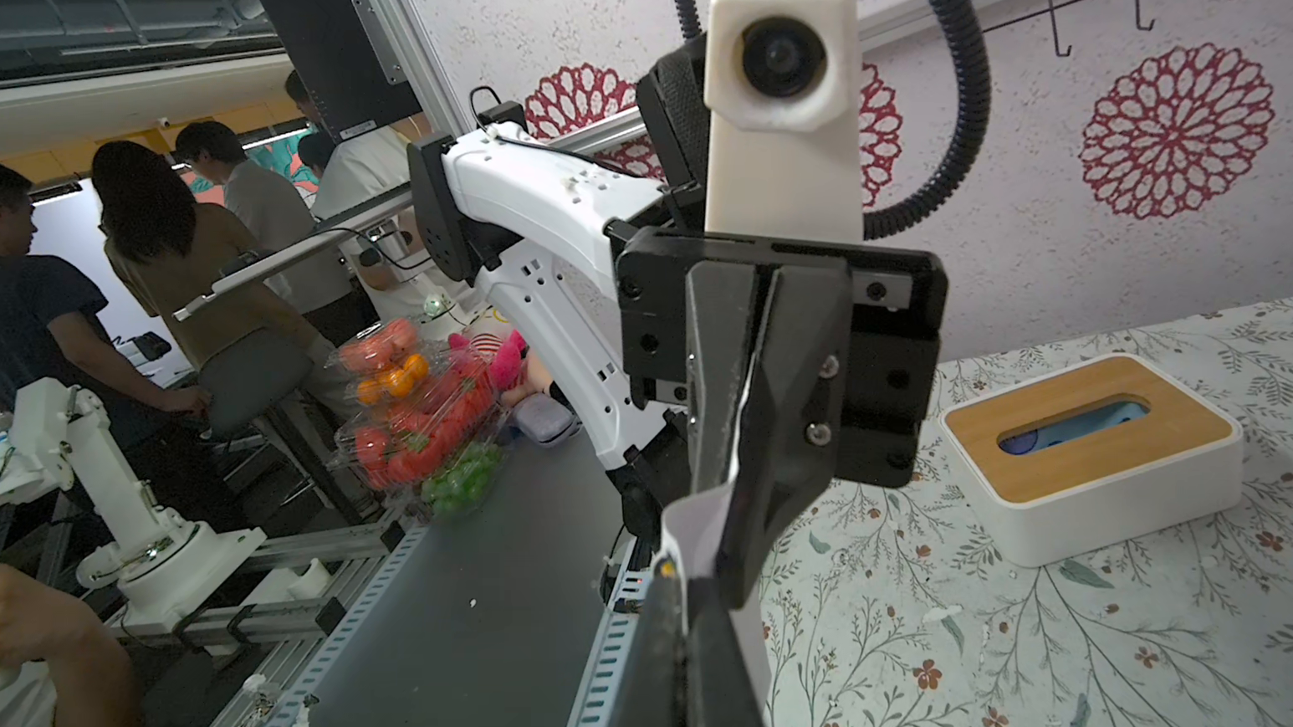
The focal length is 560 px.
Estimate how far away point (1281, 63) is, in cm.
55.2
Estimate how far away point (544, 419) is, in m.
0.86
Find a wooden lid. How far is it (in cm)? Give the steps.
Position in the image: (1179, 424)
Endpoints: (972, 461), (1184, 392)
Size in the image = sqrt((1184 - 972)^2 + (461 - 392)^2) = 223 px
Actual size: about 17.2 cm
Depth = focal length * actual size / size in the image = 560 * 17.2 / 223 = 43.2 cm
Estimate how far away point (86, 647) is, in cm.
74.7
